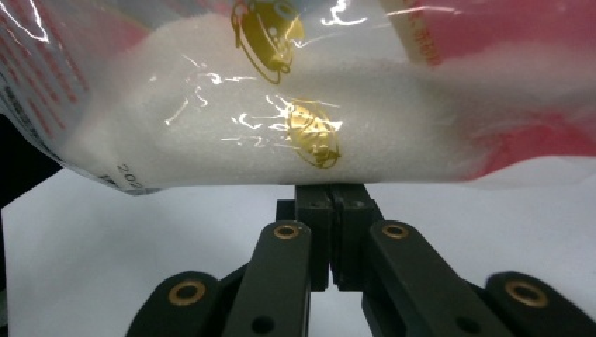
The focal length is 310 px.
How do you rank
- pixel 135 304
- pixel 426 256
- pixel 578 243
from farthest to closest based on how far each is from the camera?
pixel 135 304, pixel 578 243, pixel 426 256

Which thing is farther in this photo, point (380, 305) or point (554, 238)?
point (554, 238)

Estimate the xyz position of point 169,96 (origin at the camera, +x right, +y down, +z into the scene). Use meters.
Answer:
(-0.034, -0.019, 0.080)

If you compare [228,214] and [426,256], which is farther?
[228,214]

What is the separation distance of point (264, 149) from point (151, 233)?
0.671 ft

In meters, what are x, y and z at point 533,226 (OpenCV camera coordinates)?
(0.128, 0.032, 0.165)

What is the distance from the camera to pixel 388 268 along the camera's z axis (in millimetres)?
61

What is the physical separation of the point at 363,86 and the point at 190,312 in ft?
0.214

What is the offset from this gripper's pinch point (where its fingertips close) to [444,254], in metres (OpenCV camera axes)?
(0.073, 0.042, 0.057)

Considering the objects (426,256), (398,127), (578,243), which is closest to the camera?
(426,256)

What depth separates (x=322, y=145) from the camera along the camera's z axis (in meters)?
0.082

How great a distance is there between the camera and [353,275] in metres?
0.081

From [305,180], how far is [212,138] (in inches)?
1.11

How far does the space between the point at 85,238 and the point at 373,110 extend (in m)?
0.285

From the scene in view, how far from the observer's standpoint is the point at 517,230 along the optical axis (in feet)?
0.544

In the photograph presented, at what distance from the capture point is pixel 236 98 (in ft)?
0.259

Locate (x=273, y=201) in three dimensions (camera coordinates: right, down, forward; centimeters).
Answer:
(-1.8, 2.5, 23.1)

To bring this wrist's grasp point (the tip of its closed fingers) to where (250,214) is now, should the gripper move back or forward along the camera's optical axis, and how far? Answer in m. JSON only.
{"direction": "forward", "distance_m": 0.116}

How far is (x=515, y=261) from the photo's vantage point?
0.156 m

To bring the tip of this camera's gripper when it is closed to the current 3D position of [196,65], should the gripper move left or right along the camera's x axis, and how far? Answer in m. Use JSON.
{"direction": "left", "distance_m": 0.035}

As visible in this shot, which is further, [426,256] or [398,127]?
[398,127]

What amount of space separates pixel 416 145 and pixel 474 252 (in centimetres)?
11.4

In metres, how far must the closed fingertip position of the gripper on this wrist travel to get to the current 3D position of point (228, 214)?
0.140

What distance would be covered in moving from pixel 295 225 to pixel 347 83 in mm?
39

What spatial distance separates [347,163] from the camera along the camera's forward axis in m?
0.085

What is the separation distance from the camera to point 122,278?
0.730 feet

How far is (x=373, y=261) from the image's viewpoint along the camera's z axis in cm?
7.1
